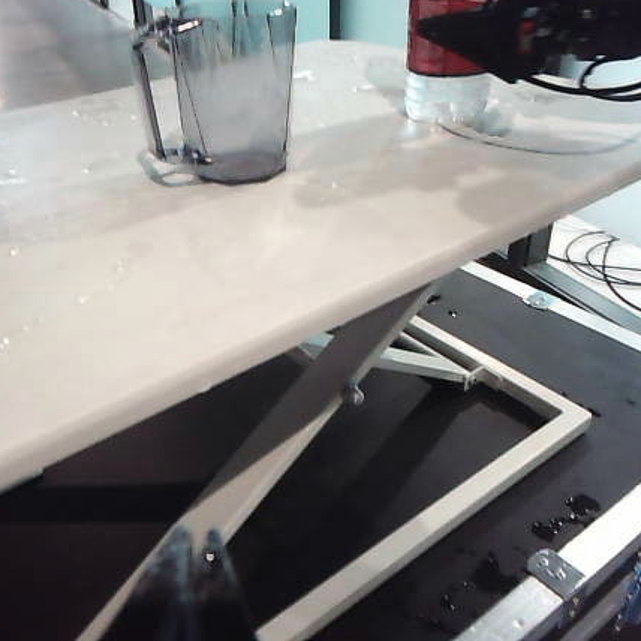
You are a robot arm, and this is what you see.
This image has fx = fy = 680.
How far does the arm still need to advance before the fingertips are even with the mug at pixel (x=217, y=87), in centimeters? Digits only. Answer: 35.3
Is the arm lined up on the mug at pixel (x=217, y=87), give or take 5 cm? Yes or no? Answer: Yes.
